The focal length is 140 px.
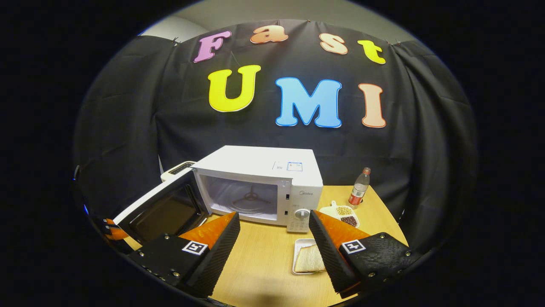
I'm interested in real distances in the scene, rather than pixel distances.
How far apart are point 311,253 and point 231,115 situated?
31.89 inches

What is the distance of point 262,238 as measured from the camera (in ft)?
1.33

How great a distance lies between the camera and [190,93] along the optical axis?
2.066 ft

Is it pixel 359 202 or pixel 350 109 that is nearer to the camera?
pixel 359 202

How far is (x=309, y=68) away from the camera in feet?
1.90

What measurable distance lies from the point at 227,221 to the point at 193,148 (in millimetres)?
774

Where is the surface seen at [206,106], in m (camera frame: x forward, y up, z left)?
(0.667, 0.329, 0.385)

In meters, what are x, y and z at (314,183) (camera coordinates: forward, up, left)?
(0.332, -0.078, -0.106)

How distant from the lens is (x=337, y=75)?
0.57 metres

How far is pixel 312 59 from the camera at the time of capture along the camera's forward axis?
55.4cm

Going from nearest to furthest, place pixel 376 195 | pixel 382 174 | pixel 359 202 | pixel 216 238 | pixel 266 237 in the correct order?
pixel 216 238, pixel 266 237, pixel 359 202, pixel 376 195, pixel 382 174

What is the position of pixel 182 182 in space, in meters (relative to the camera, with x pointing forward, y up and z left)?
(0.361, -0.093, 0.294)

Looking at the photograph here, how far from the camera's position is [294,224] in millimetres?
394

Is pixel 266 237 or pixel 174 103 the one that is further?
pixel 174 103

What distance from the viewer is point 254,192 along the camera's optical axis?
0.61m

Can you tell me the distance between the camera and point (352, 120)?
63.8cm

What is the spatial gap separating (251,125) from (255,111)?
0.09m

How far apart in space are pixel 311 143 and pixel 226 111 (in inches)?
20.05

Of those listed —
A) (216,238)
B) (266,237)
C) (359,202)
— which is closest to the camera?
(216,238)

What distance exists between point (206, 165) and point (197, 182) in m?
0.08

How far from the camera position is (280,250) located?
0.35m

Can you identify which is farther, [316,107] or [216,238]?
[316,107]

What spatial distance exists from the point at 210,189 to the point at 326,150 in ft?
2.04
